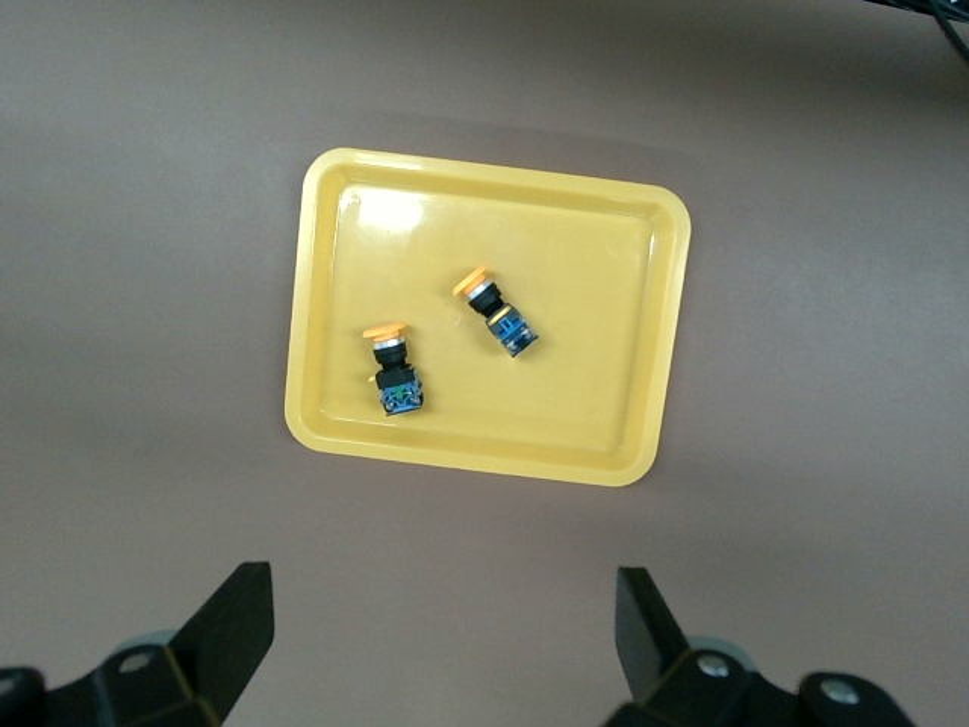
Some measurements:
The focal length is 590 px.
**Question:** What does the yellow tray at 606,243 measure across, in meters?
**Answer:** ~0.339 meters

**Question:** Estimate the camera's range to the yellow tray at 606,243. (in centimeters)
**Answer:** ~52.9 centimeters

